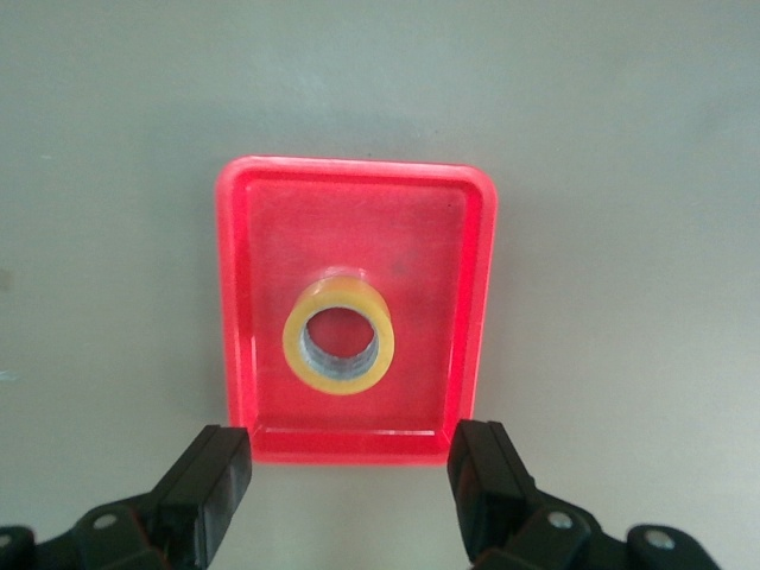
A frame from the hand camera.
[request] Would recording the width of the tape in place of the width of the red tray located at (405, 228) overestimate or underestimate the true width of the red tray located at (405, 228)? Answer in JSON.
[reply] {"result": "underestimate"}
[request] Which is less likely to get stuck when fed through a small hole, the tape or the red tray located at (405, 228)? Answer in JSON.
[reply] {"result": "the tape"}
